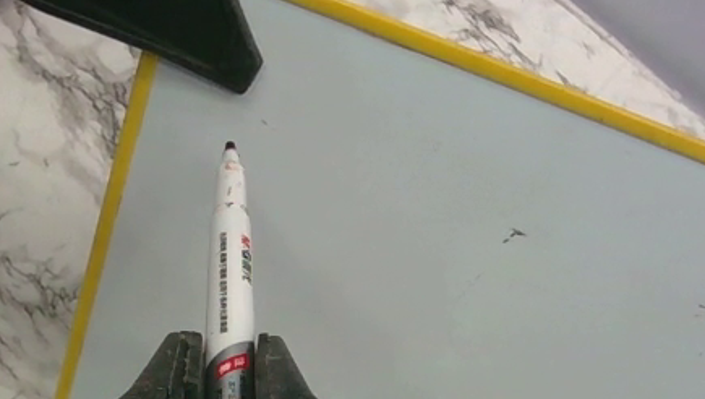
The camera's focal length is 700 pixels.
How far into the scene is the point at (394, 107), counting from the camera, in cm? 24.3cm
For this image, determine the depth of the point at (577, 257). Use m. 0.262m
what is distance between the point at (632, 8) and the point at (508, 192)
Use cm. 46.9cm
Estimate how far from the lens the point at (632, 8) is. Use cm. 65.4cm
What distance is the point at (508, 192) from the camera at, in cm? 25.4cm
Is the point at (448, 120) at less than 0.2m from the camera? No
